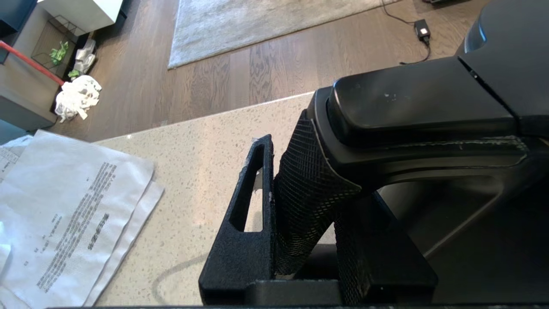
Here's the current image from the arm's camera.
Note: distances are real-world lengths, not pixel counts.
(1) what is distance between pixel (352, 17) and pixel (134, 227)
No need to be exact. Write numbers in words.
Solution: one hundred fifty-two centimetres
(2) Is pixel (134, 227) farther from the camera than pixel (42, 18), or is it the other way around?
Solution: pixel (42, 18)
(3) As seen in the photo, which lies farther from the camera: pixel (43, 183) or pixel (352, 17)?
Solution: pixel (352, 17)
(4) Estimate, in the real 3D scene, the distance from pixel (58, 195) to pixel (119, 120). No need to be exact. Write numbers in words.
Solution: one hundred fifty-seven centimetres
(5) I need to know if pixel (119, 120) is closer than 82 centimetres to the camera. Return a boolean.
Solution: false
(6) At what distance from the camera does pixel (58, 195) appear? No need to be exact. Write numbers in words.
Solution: forty-one centimetres
(7) Need depth of pixel (63, 270) from the camera. No need to be exact. Write numbers in words.
Solution: thirty-five centimetres
(8) How far is pixel (43, 183) away from pixel (63, 270)? No need to be exact. Write numbers in words.
Solution: seventeen centimetres
